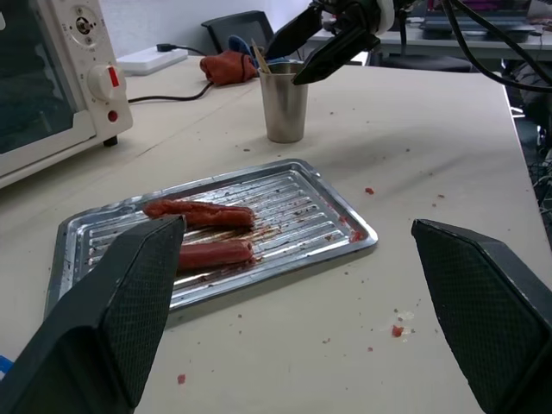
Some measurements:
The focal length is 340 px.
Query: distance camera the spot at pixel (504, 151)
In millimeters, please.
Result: 392 millimeters.
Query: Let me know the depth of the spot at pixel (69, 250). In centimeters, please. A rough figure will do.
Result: 26 centimeters.
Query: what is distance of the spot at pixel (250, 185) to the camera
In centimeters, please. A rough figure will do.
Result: 34 centimeters.
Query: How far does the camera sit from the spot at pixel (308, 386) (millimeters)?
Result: 175 millimeters.
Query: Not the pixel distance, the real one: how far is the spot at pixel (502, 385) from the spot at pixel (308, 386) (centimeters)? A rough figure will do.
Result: 13 centimeters.
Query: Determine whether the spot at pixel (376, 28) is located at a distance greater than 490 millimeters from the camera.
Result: No.
